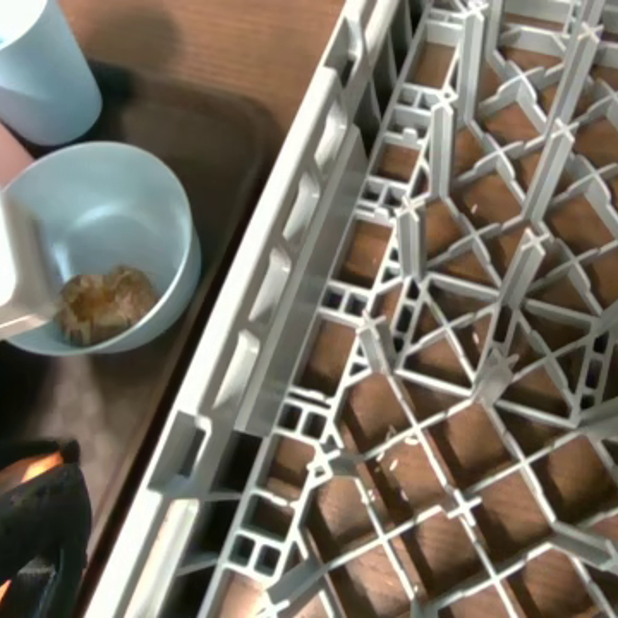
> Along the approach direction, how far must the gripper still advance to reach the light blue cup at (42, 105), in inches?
10.5 inches
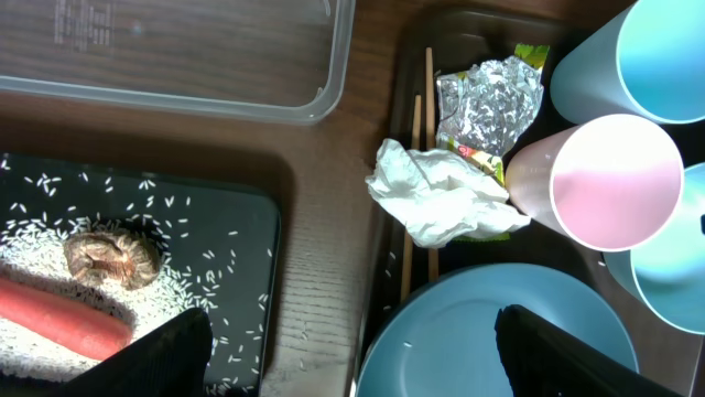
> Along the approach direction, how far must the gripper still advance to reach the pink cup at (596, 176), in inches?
6.1 inches
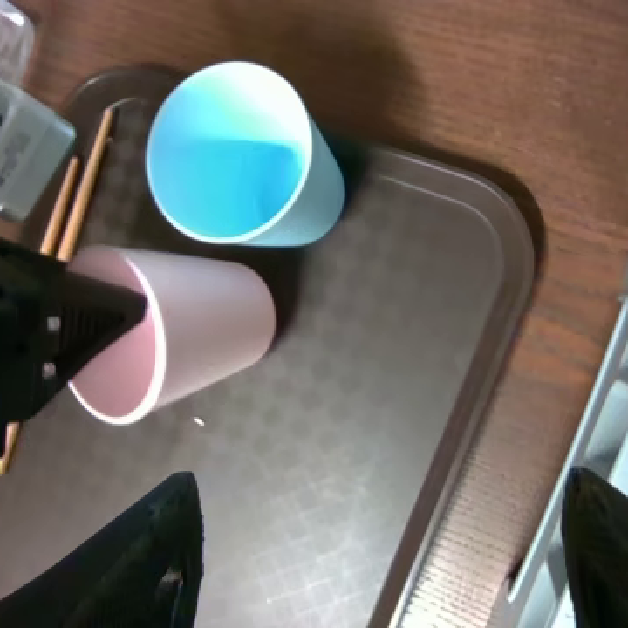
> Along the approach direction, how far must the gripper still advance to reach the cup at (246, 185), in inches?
8.9 inches
